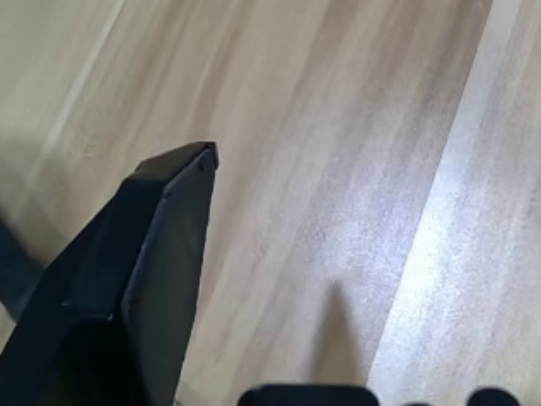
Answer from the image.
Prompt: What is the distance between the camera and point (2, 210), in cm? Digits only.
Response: 25.2

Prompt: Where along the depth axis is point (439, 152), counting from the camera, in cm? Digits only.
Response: 20.9

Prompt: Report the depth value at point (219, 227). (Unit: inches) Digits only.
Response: 8.9

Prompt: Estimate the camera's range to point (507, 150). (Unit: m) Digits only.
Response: 0.203

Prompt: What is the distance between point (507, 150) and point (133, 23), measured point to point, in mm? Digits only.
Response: 144

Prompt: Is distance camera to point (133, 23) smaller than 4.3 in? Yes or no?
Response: no

